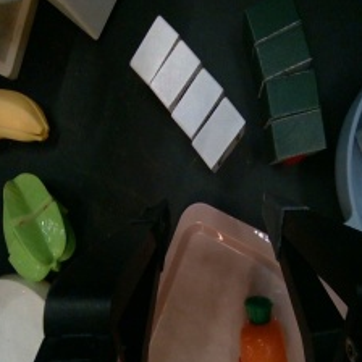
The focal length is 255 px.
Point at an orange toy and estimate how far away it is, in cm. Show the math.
Position in the image: (256, 340)
Edges: (241, 340), (283, 340)
Span in the image = 283 − 241 = 42 px
Actual span ≈ 3.0 cm
Distance from the camera = focal length × actual span ÷ span in the image = 255 × 3.0 ÷ 42 = 18.2 cm
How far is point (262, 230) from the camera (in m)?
0.21
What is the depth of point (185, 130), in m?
0.18
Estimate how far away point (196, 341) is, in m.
0.21
